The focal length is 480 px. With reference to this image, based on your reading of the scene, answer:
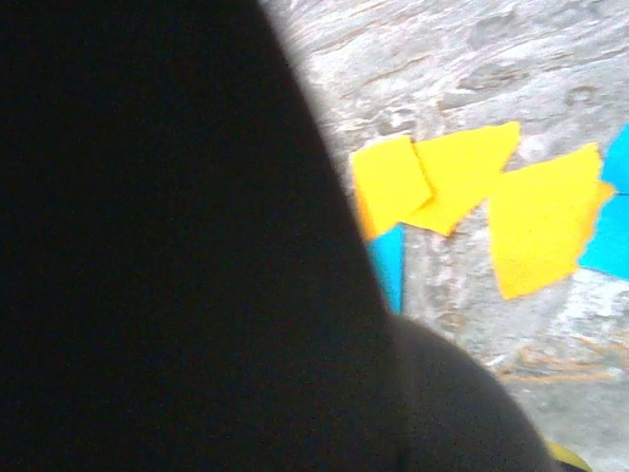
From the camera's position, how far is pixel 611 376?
0.196 m

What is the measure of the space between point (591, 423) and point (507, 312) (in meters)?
0.056

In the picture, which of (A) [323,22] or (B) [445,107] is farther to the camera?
(A) [323,22]

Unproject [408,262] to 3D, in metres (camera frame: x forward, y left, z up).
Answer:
(0.264, -0.052, -0.014)

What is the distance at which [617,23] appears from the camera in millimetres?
251

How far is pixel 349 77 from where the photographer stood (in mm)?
344

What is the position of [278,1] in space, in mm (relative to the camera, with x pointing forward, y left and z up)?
(432, 34, 215)

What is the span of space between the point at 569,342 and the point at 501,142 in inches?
4.40

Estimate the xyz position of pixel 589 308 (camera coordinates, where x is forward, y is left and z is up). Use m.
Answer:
(0.209, -0.121, -0.032)

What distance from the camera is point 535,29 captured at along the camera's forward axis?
0.276 m

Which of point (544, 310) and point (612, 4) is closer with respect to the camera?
point (544, 310)

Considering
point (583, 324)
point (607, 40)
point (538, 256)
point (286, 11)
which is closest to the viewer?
point (583, 324)

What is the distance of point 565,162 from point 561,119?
1.04 inches

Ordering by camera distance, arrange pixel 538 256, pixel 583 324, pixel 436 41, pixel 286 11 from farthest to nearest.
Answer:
1. pixel 286 11
2. pixel 436 41
3. pixel 538 256
4. pixel 583 324

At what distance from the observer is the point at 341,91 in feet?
1.127

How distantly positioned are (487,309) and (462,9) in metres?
0.203

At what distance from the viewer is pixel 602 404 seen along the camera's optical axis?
19.4 cm

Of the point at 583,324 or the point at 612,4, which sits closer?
the point at 583,324

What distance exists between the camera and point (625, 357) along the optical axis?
0.642ft

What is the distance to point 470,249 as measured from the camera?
0.814 feet

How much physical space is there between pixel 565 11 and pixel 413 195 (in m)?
0.137

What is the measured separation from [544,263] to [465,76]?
5.13 inches

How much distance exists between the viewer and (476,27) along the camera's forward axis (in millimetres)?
300
